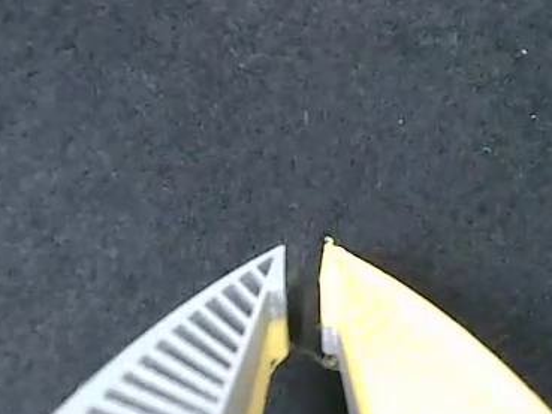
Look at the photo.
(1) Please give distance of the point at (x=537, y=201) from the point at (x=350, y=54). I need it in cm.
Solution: 5.0cm
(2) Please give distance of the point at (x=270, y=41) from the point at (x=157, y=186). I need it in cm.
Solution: 3.8cm
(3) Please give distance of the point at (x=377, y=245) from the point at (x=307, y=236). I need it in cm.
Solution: 1.4cm
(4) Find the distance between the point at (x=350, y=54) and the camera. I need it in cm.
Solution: 14.3cm
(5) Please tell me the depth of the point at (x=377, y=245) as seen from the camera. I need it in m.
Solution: 0.137m
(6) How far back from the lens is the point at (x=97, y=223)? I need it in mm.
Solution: 141mm
